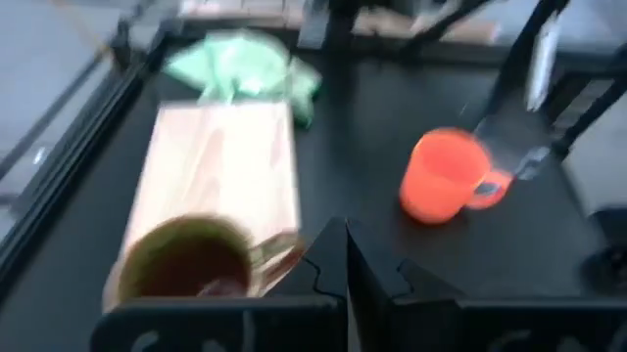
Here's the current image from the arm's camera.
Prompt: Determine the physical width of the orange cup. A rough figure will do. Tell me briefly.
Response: Roughly 5 inches.

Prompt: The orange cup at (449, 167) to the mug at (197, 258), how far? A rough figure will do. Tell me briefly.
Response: About 13 inches, straight-line.

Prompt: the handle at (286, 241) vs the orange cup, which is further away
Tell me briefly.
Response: Looks like the orange cup.

